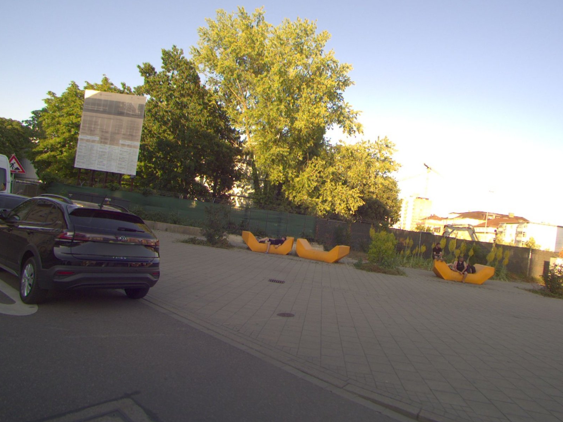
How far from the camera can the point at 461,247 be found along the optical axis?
2265cm

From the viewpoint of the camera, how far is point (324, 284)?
35.3ft

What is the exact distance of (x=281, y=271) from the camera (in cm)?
1241

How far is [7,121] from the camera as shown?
71398 millimetres

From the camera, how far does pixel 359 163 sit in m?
36.1

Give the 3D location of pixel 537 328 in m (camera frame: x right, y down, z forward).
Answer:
(6.22, 2.74, 8.10)

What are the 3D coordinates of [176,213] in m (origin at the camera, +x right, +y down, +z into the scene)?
(-6.98, 0.18, 23.66)

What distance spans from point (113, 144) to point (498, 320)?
27982mm

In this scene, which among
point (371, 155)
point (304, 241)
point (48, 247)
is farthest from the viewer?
point (371, 155)

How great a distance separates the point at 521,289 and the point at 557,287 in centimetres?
157

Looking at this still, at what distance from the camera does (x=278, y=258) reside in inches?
644

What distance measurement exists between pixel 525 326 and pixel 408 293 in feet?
11.7

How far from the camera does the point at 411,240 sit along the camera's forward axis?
2338 centimetres

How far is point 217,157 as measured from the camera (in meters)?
36.7

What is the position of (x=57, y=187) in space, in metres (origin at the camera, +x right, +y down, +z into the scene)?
(-16.56, -1.62, 26.61)

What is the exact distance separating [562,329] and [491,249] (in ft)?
54.6

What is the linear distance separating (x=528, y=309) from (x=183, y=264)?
11264 millimetres

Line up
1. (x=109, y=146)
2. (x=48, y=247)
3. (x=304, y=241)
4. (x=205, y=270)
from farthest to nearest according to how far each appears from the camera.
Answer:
(x=109, y=146), (x=304, y=241), (x=205, y=270), (x=48, y=247)

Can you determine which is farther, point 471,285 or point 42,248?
point 471,285

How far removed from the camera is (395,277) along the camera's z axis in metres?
14.9

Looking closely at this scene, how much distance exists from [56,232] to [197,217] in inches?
819

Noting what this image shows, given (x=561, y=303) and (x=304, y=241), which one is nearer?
(x=561, y=303)

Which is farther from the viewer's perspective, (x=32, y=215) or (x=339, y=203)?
(x=339, y=203)
